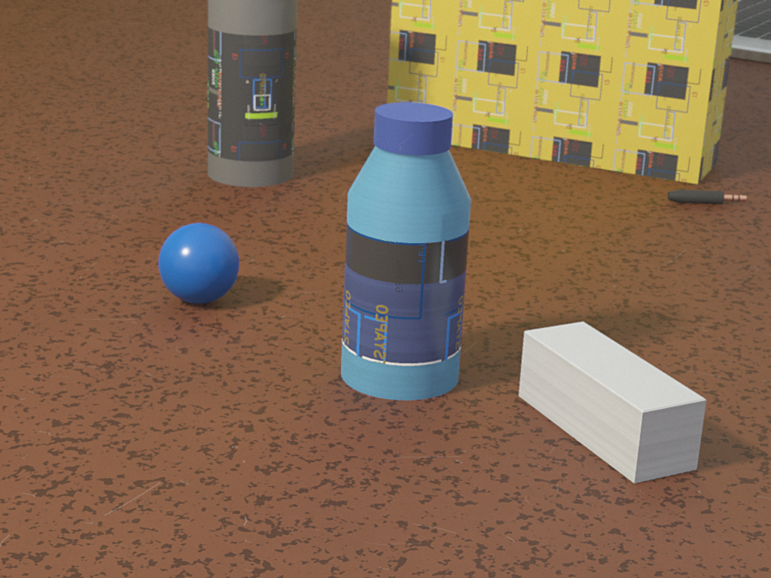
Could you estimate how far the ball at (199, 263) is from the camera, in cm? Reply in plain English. The ball at (199, 263) is at a depth of 64.3 centimetres.
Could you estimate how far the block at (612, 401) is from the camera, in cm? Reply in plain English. The block at (612, 401) is at a depth of 52.8 centimetres.
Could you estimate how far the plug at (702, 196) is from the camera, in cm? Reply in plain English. The plug at (702, 196) is at a depth of 84.1 centimetres.
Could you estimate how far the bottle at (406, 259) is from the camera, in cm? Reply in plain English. The bottle at (406, 259) is at a depth of 55.7 centimetres.
